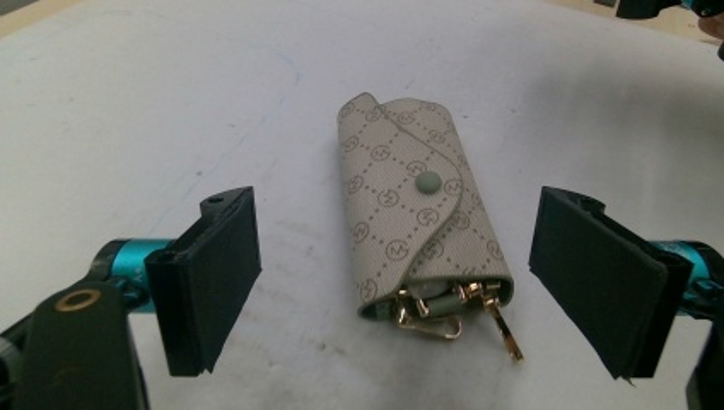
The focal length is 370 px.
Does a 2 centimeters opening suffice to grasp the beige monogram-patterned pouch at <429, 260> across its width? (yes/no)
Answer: no
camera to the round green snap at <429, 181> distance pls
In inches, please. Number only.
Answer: 5.9
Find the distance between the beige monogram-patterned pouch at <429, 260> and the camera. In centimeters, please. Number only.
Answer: 13.7
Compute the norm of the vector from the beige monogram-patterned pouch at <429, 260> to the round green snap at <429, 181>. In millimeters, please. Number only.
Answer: 32
